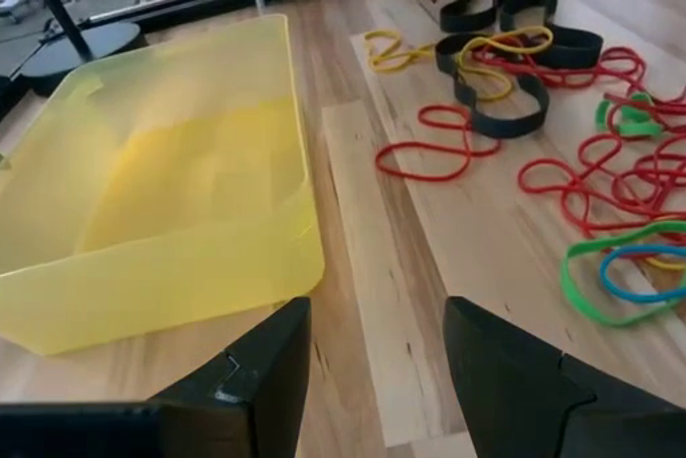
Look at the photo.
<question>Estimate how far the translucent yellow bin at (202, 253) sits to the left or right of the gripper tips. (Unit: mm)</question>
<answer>Left 73mm.</answer>
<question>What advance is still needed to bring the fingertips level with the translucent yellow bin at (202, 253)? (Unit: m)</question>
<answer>Roughly 0.079m.</answer>
